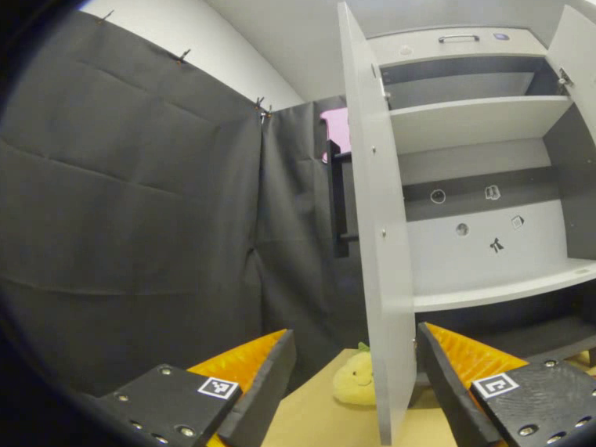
how far is it point (225, 137) to point (179, 195)
a. 0.40 meters
b. 0.05 meters
c. 0.20 meters
d. 0.10 meters
Answer:
a
Need the farther of point (225, 137) and point (179, 195) from the camera.
a. point (225, 137)
b. point (179, 195)
Answer:
a
Estimate the distance that separates point (261, 126) and point (160, 291).
a. 0.46 meters
b. 1.76 meters
c. 0.89 meters
Answer:
c
Now determine: point (547, 190) or point (261, 126), which is farther from the camera?
a. point (547, 190)
b. point (261, 126)
Answer:
b
Estimate how far from the lens point (430, 38) is.
a. 0.47 meters
b. 0.74 meters
Answer:
a
Point (430, 38) is how far from point (181, 117)?
a. 2.10 meters
b. 1.02 meters
c. 1.46 meters
d. 0.71 meters
Answer:
b
Where along the depth axis is point (160, 291), counting from the camera?
a. 1.32 meters
b. 0.76 meters
Answer:
b
